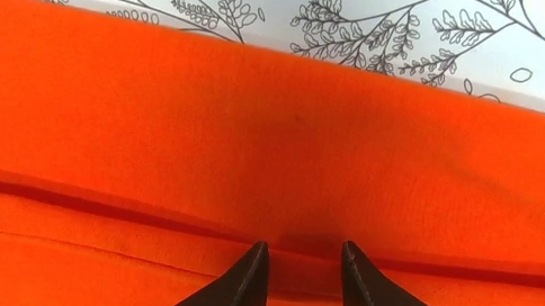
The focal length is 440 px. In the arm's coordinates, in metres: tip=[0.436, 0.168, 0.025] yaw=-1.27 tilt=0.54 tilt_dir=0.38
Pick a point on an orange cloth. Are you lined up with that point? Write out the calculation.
Orange cloth: pixel (123, 154)
Where the gripper would land: (304, 243)
Offset right in the image ≈ -0.060 m
Offset up in the image ≈ 0.031 m
Image right, in the arm's axes = (cos(yaw), sin(yaw)) = (cos(-1.27), sin(-1.27)) = (0.296, -0.955)
Image up, in the arm's axes = (-sin(yaw), cos(yaw)) = (0.955, 0.296)
Move = offset right · image right + offset up · image up = -0.060 · (0.296, -0.955) + 0.031 · (0.955, 0.296) = (0.012, 0.066) m
Goal = tip + move = (0.436, 0.168) + (0.012, 0.066) = (0.448, 0.234) m
Distance to move = √(0.012² + 0.066²) = 0.067 m
Lined up (within 0.02 m)? 0.067 ≥ 0.02, so no
